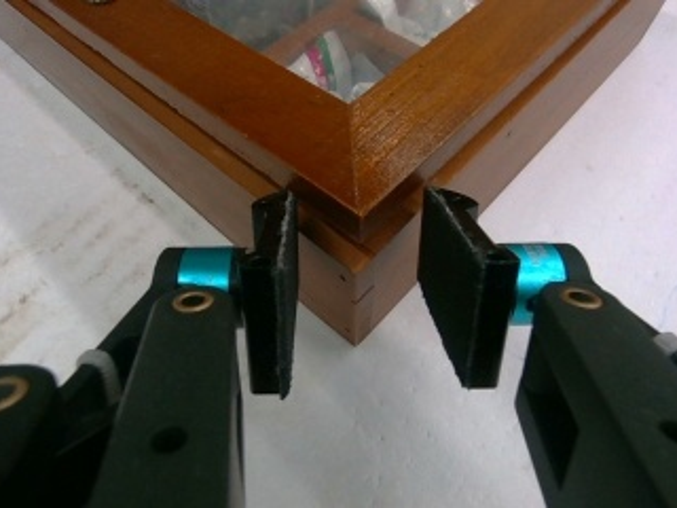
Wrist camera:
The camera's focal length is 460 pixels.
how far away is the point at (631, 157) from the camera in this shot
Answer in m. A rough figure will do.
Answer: 0.18
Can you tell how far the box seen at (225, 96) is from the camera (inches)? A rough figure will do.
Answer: 4
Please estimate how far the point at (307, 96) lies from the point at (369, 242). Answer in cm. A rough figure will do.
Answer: 4
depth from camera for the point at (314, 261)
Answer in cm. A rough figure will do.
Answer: 11
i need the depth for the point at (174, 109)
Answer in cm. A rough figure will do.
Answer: 12
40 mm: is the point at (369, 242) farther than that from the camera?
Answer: yes
